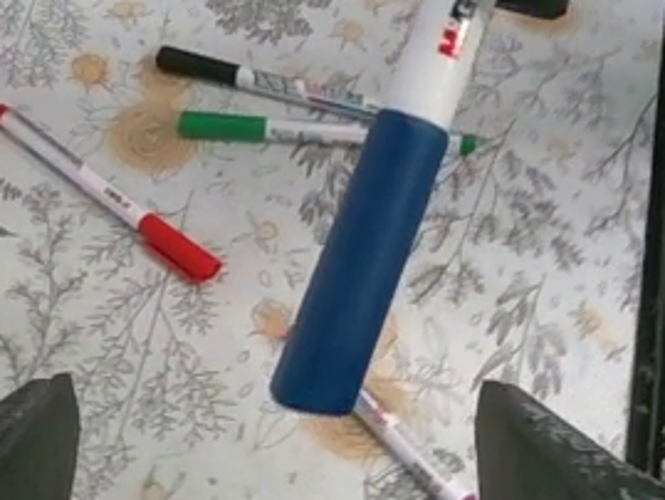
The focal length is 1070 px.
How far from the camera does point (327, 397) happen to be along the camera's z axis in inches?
5.55

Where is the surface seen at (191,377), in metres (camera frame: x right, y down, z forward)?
(-0.059, 0.053, 0.440)

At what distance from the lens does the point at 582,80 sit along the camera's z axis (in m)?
0.547

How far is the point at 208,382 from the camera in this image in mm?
440

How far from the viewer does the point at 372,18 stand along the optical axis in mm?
565

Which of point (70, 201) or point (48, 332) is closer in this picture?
point (48, 332)

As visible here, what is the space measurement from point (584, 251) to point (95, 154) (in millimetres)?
232

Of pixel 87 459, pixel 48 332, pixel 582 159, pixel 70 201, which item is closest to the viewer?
pixel 87 459

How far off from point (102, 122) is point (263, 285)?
12.2cm

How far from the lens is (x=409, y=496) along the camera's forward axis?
417 millimetres

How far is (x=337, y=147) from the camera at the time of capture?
513 millimetres

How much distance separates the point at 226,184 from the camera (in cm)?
49.7

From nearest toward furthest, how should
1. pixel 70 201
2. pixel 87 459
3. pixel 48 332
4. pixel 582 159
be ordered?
1. pixel 87 459
2. pixel 48 332
3. pixel 70 201
4. pixel 582 159

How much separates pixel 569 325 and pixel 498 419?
1.140 ft

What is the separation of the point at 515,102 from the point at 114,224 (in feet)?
0.678

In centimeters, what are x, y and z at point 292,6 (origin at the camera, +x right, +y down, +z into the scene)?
(-2.2, -12.9, 56.6)

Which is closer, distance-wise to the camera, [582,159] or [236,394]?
[236,394]

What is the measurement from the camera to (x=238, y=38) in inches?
21.66

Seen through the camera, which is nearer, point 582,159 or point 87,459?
point 87,459

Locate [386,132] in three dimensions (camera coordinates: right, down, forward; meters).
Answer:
(0.007, -0.015, 0.140)

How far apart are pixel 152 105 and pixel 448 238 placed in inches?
6.30

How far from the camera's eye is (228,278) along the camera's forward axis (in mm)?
468

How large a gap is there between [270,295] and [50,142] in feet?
0.427
